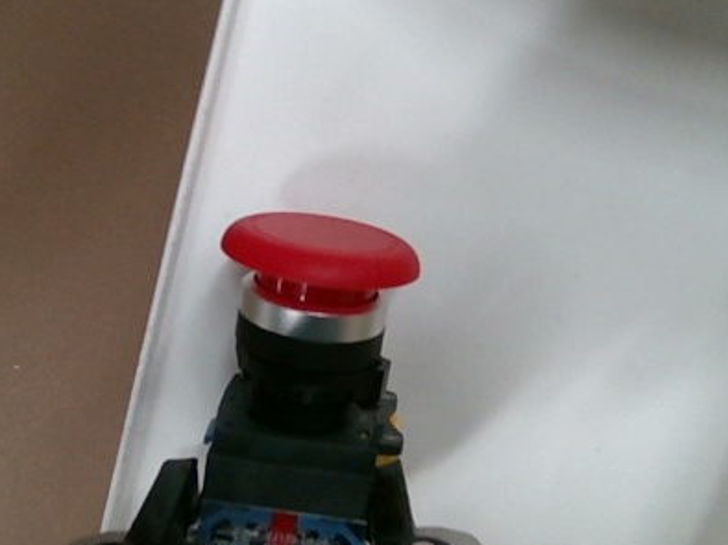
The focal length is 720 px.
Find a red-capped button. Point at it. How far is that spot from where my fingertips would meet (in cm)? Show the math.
Where the fingertips would meet: at (280, 495), depth ≈ 16.4 cm
Red-capped button: at (316, 261), depth ≈ 12.5 cm
Forward = object depth − fingertip depth = 12.5 − 16.4 = -3.9 cm
Right of the fingertips ≈ 0.9 cm
Down from the fingertips ≈ -5.5 cm
Straight-line distance = √(forward² + right² + down²) = √((-3.9)² + 0.9² + (-5.5)²) = 6.8 cm
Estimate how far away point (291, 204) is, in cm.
14.9
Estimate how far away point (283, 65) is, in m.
0.143
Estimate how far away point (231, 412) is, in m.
0.137
